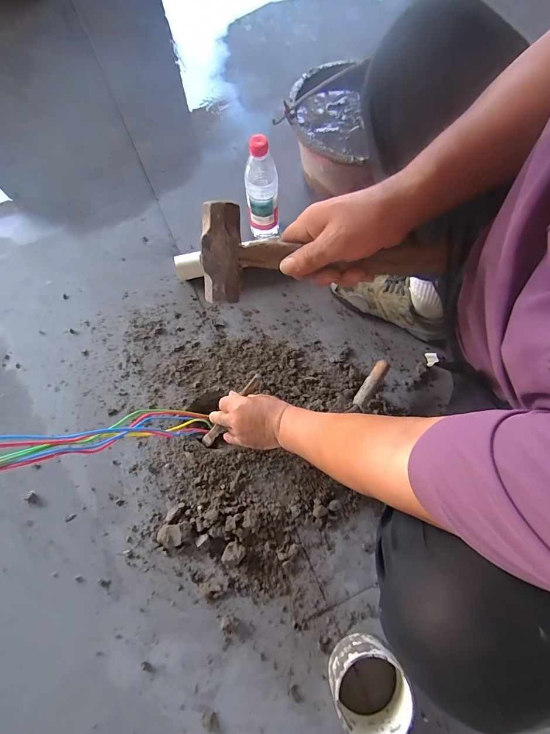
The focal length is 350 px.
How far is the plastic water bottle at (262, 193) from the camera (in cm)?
69.2
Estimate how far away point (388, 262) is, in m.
0.351
